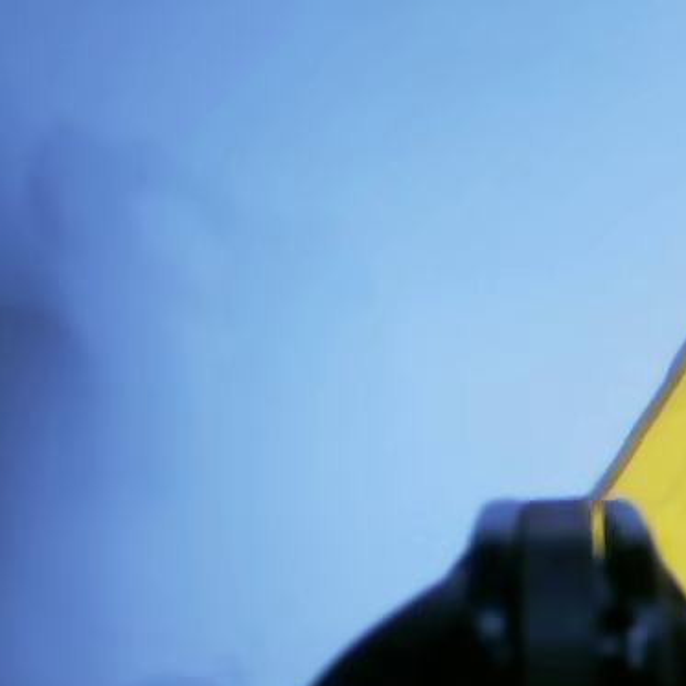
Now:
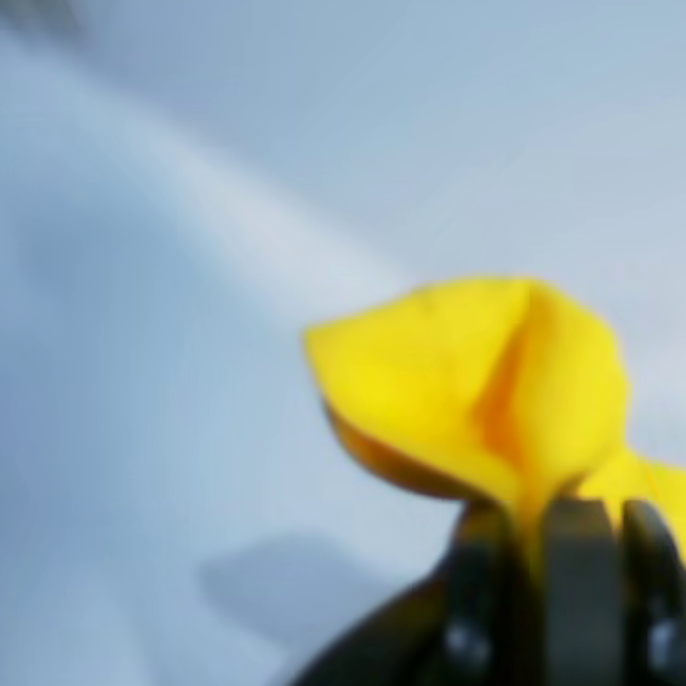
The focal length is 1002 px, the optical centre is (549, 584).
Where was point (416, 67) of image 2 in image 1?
out of view
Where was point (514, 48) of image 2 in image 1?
out of view
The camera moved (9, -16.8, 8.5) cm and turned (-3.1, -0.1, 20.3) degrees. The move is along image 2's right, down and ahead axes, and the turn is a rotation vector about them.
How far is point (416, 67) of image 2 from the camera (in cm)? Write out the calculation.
Same point in image 1: out of view, so can't triangulate
Estimated depth ≈ 22.7 cm
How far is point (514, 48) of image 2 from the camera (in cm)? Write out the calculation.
Same point in image 1: out of view, so can't triangulate
Estimated depth ≈ 22.7 cm
